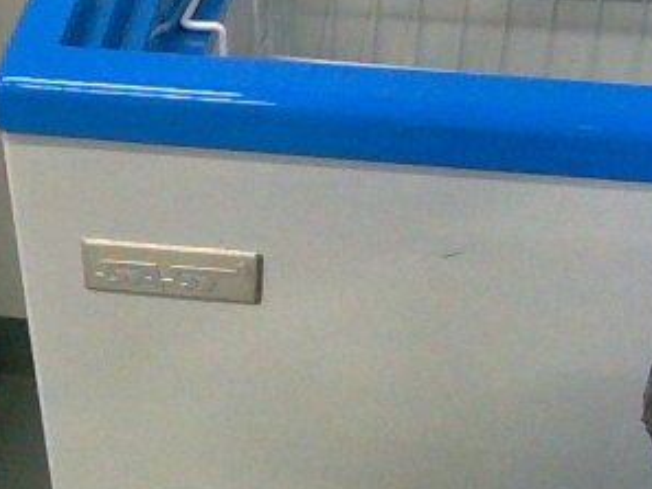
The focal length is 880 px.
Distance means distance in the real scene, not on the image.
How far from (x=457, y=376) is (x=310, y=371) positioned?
0.198 ft

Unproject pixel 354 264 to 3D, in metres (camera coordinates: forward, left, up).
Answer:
(0.343, -0.010, -0.007)

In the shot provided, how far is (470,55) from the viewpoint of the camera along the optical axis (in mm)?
861

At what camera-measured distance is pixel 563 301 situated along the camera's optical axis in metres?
0.349

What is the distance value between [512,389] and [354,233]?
0.328 feet

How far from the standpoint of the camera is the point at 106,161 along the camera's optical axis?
322 mm

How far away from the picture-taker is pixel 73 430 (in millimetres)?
403

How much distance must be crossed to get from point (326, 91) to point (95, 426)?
199mm

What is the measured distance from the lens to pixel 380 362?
37.0cm

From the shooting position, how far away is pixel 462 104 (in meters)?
0.306

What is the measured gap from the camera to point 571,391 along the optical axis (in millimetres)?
375

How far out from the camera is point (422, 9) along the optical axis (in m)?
0.833

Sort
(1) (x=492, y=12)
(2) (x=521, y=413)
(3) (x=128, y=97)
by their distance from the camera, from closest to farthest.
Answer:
(3) (x=128, y=97) < (2) (x=521, y=413) < (1) (x=492, y=12)

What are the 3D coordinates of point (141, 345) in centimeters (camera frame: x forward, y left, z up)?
(37.2, 7.9, -4.3)

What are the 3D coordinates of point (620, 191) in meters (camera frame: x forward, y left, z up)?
(0.320, -0.102, 0.019)

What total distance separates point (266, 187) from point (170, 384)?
11.2cm

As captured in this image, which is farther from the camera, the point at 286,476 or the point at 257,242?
the point at 286,476

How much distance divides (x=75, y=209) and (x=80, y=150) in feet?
0.089

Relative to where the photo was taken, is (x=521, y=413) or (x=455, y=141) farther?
(x=521, y=413)

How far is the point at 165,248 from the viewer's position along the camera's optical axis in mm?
343

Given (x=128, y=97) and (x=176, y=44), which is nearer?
(x=128, y=97)

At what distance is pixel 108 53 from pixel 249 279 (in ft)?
0.340

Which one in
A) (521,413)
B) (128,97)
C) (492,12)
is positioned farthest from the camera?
(492,12)
